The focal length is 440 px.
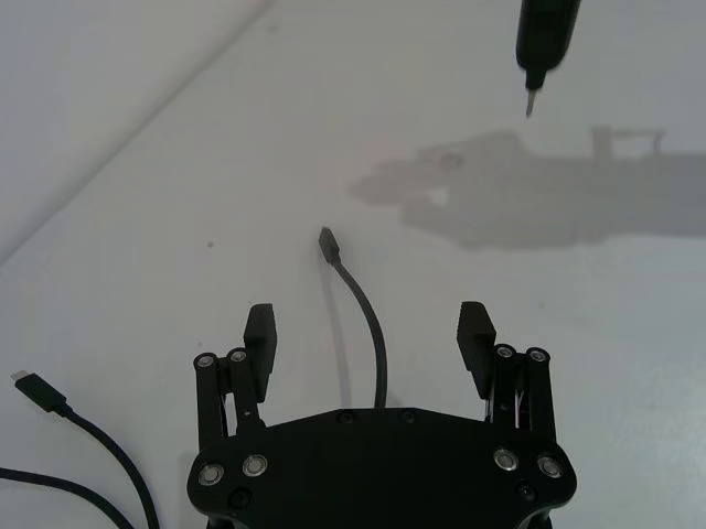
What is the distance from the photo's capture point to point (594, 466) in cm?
21.6

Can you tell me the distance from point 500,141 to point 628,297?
16.1cm

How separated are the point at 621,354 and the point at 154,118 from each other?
0.469 metres

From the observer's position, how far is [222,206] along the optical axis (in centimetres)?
37.8

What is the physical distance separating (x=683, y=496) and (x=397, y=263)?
197 millimetres

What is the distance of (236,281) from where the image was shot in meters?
0.336

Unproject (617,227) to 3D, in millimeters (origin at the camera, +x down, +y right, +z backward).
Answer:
(-27, 181, -294)

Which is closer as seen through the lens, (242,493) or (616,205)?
(242,493)

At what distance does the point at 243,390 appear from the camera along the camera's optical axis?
5.35 inches

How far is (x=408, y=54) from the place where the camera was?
430 mm

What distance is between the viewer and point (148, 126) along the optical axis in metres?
0.452

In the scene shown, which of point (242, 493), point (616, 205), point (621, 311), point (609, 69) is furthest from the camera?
point (609, 69)

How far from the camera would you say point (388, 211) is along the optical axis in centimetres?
33.8

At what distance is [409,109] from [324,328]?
221mm

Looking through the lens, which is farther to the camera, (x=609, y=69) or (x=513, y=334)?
(x=609, y=69)

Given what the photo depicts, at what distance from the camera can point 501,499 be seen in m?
0.092

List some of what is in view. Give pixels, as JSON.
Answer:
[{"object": "data cable", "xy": [368, 320]}]

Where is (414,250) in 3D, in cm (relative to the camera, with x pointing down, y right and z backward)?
(-1.1, 4.5, -31.2)
